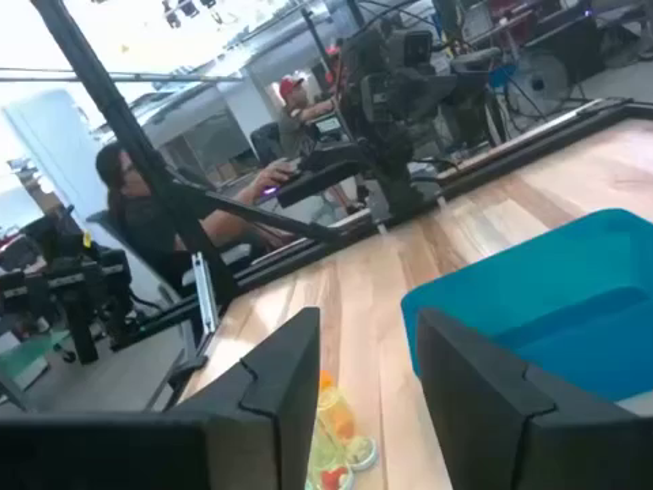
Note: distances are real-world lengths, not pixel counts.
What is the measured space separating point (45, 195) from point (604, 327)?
4211 mm

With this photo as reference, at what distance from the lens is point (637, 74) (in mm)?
3501

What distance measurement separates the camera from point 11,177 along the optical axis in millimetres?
3530

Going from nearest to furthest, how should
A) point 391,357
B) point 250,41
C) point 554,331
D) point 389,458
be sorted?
point 389,458 → point 554,331 → point 391,357 → point 250,41

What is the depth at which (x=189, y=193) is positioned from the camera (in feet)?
2.583

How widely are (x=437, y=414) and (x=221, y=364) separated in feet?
1.787

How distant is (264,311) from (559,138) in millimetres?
544

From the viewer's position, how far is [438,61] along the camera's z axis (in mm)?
591

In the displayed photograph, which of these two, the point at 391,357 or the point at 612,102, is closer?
the point at 391,357

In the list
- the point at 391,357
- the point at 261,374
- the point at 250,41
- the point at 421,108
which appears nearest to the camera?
the point at 261,374

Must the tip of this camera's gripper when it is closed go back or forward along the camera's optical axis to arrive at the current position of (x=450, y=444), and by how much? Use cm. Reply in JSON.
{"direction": "back", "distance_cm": 2.5}

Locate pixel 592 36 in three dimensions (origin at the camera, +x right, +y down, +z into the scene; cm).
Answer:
(219.5, -172.5, 363.3)

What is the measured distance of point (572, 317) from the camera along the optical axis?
355 millimetres

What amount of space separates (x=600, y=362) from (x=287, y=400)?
258 mm

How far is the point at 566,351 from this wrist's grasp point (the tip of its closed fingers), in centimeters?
19.7

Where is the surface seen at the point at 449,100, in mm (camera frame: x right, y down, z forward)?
(159, -187, 573)

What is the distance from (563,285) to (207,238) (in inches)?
23.80

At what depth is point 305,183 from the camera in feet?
3.961

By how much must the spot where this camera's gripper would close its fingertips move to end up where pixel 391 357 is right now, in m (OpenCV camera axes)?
(0.051, 0.089, 0.317)

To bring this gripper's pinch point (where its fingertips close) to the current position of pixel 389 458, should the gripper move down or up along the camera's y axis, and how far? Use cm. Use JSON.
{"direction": "down", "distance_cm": 13.5}

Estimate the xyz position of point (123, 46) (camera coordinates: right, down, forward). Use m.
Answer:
(-1.623, -1.578, 3.526)

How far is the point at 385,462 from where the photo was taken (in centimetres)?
31.8

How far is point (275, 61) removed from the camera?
363.9cm

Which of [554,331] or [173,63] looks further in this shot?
[173,63]

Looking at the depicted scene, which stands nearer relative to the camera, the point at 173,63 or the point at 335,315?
the point at 335,315

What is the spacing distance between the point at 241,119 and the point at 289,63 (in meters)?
0.601

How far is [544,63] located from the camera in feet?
11.973
